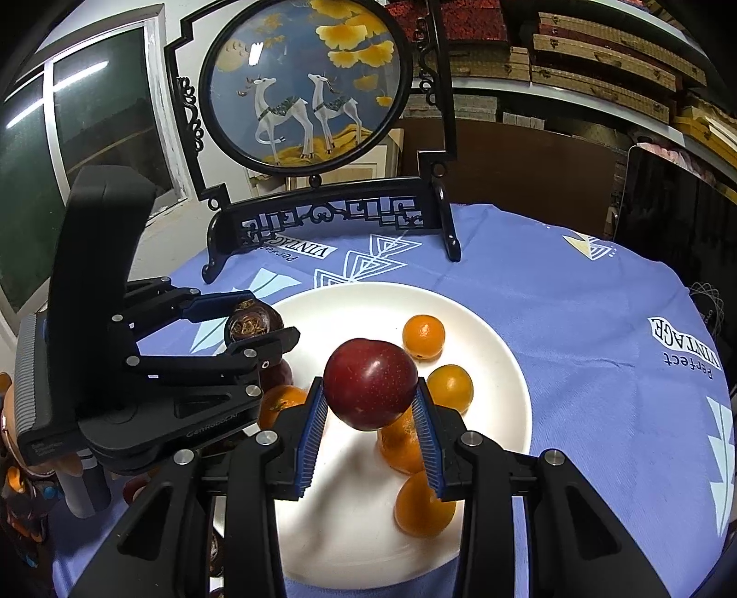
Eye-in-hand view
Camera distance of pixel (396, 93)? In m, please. 0.282 metres
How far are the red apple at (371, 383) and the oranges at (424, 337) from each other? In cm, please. 12.9 centimetres
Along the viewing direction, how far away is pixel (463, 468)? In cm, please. 6.5 centimetres
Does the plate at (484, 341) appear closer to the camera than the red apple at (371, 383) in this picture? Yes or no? no
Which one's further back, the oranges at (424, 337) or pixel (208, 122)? pixel (208, 122)
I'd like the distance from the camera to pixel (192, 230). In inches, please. 43.4 inches
